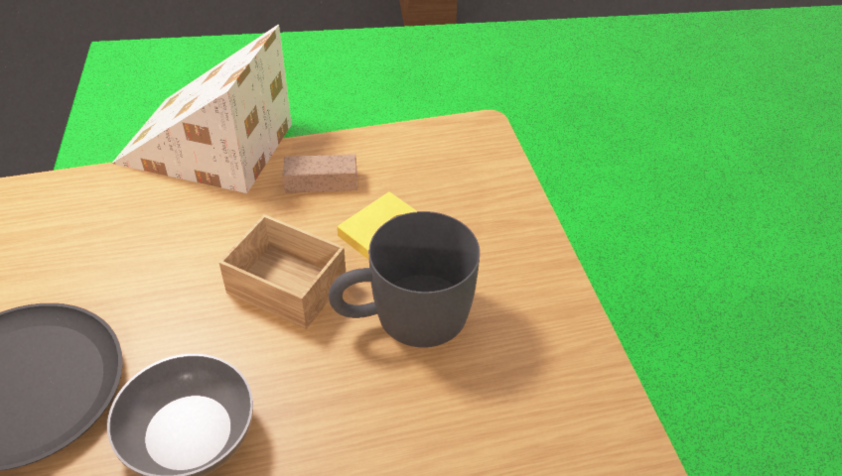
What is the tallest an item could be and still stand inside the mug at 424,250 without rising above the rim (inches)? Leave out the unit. 2.6
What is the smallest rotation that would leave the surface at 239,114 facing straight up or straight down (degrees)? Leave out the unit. 90
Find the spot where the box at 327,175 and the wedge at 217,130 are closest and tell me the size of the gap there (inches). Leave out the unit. 0.9
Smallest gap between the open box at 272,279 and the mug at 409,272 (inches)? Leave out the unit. 0.7
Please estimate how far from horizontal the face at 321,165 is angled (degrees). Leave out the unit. 0
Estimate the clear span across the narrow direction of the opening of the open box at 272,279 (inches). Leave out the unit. 2.1
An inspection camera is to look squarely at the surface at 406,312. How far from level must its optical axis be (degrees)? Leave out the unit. 2
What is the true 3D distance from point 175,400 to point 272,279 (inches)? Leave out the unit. 4.9
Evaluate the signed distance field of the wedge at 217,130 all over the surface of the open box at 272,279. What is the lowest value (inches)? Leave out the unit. 2.7
